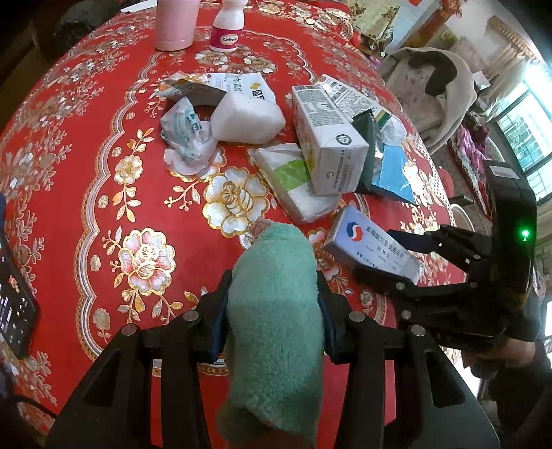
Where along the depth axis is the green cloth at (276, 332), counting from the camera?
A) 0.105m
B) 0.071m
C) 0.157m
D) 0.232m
B

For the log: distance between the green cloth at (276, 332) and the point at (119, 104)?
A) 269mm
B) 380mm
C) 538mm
A

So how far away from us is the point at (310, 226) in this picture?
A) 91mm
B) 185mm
B

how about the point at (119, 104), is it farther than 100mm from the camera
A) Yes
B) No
A

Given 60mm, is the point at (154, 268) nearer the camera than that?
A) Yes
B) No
B

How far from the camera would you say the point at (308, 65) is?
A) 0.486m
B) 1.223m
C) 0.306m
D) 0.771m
C

